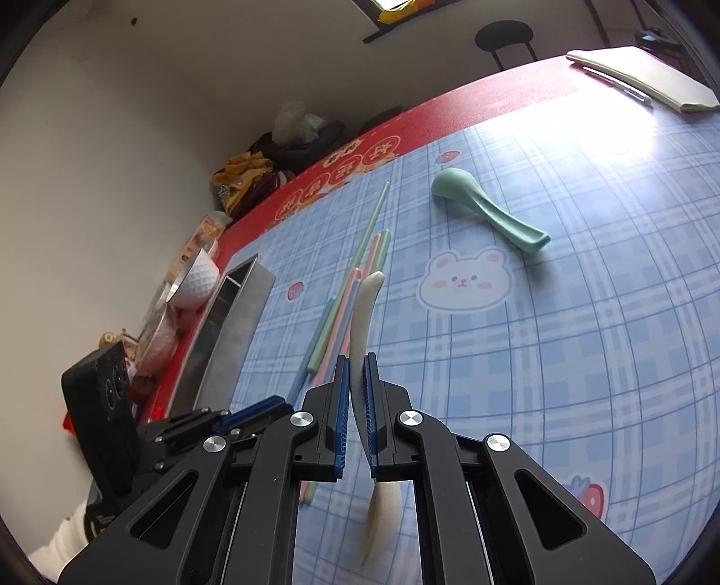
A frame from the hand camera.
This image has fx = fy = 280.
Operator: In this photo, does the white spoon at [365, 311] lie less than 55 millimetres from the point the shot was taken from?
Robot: no
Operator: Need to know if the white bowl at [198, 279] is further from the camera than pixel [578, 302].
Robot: yes
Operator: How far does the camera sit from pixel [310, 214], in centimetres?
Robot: 40.2
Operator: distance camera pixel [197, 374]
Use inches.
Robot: 12.3
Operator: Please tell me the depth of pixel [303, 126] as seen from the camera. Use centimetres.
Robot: 93.8
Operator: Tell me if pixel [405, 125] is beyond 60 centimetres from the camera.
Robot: no
